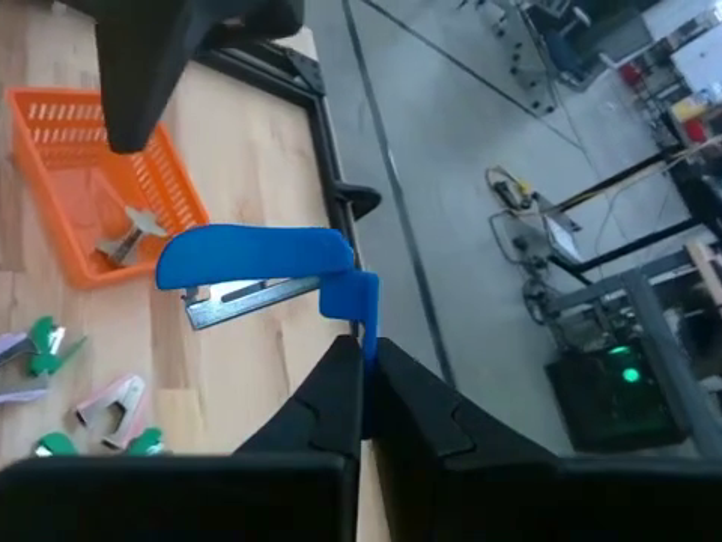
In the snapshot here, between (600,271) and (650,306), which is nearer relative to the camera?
(650,306)

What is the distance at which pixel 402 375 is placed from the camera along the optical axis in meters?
0.084

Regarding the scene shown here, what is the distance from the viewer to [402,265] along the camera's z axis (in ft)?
7.306

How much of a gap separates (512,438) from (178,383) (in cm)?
36.0

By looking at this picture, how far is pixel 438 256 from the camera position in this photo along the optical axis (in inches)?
97.92

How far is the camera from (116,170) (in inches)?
16.23

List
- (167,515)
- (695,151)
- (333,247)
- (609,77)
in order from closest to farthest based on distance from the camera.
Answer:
1. (167,515)
2. (333,247)
3. (695,151)
4. (609,77)

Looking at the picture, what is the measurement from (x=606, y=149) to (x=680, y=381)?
3634 millimetres

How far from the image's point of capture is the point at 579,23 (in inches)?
199.22

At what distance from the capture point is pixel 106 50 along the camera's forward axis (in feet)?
0.517

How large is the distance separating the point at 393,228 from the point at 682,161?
5.957 ft

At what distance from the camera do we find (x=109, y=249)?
1.228ft

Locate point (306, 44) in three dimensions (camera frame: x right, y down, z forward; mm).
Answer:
(-83, -337, 721)

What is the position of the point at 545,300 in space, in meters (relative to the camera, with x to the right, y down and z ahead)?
(1.114, 0.179, 3.082)

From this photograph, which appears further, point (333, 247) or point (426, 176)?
point (426, 176)

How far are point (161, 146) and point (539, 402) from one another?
254.5cm

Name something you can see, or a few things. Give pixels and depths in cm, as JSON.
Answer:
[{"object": "blue stapler", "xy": [260, 271], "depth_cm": 9.9}, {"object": "orange bin", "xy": [107, 204], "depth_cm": 39.5}]

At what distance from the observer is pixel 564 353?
298.9cm
